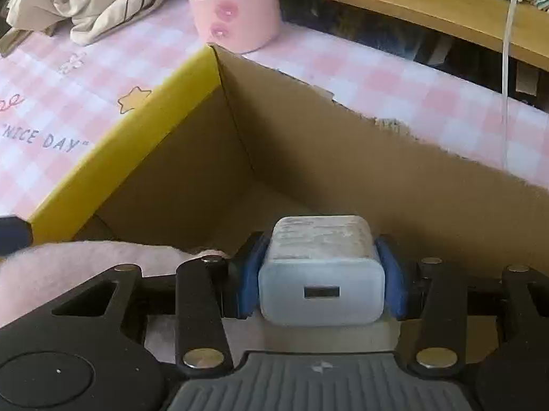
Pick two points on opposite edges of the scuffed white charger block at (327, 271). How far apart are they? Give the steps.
Actual size ≈ 3.6 cm
Opposite edges: (259, 271), (384, 271)
Size in pixels = 384 − 259 = 125 px
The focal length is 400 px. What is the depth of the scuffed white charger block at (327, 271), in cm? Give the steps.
Distance = focal length × actual size / size in pixels = 400 × 3.6 / 125 = 11.5 cm
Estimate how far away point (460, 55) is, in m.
0.429
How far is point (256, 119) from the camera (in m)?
0.210
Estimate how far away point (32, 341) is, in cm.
4.9
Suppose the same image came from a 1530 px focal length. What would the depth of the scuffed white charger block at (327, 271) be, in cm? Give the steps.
Distance = focal length × actual size / size in pixels = 1530 × 3.6 / 125 = 44.1 cm
